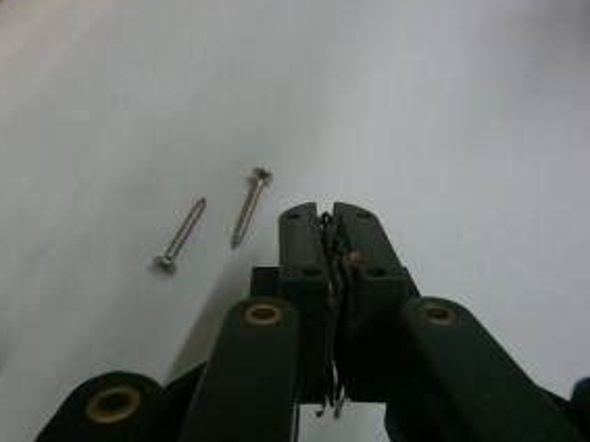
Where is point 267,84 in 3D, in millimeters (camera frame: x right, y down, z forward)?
(-9, -46, 153)

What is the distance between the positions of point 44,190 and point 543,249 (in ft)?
0.480

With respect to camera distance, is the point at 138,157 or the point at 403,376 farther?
the point at 138,157

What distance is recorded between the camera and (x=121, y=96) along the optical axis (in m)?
0.144

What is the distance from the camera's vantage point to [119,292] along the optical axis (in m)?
0.116

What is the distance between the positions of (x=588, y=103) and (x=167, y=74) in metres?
0.148

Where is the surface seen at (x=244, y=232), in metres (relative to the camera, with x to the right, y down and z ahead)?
(-0.014, 0.003, 0.127)

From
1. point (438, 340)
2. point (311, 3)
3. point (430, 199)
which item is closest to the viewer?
point (438, 340)

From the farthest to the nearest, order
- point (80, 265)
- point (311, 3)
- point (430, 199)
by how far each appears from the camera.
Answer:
point (311, 3) > point (430, 199) > point (80, 265)

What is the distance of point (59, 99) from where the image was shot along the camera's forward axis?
0.141 metres

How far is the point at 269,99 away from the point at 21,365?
10.5 centimetres

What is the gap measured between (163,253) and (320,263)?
5.8 cm

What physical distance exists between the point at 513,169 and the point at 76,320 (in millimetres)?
137

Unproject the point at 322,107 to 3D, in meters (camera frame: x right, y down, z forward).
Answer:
(0.009, -0.038, 0.151)

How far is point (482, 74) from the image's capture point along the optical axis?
16.5 centimetres

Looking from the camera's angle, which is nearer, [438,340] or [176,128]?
[438,340]

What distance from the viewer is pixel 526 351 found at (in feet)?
0.398

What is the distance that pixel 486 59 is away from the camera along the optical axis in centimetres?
16.9

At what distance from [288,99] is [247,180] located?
0.113 feet

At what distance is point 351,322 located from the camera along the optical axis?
0.076 m

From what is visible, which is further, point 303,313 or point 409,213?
point 409,213

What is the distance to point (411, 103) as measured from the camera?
155 millimetres

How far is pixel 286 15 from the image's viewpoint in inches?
6.64
